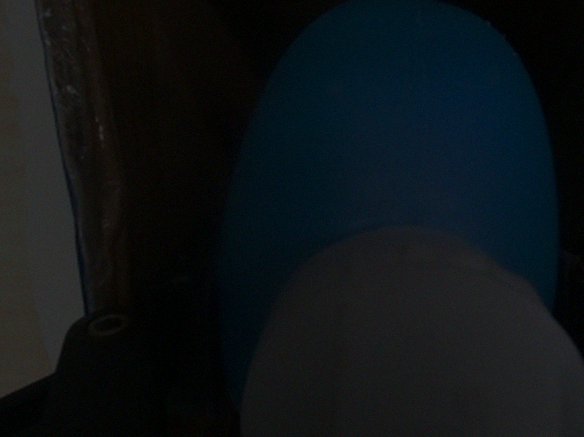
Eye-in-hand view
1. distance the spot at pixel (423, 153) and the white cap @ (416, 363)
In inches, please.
1.3 inches
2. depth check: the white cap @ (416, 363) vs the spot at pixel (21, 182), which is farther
the spot at pixel (21, 182)
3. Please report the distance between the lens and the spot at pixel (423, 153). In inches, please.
2.7 inches
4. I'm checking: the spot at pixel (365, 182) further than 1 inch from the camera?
yes
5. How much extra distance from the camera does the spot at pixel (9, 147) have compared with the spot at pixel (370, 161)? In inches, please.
7.7 inches
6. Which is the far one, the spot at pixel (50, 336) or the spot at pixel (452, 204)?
the spot at pixel (50, 336)
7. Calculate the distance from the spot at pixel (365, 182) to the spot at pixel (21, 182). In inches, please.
10.3 inches
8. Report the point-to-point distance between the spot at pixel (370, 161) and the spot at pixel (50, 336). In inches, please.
10.9 inches
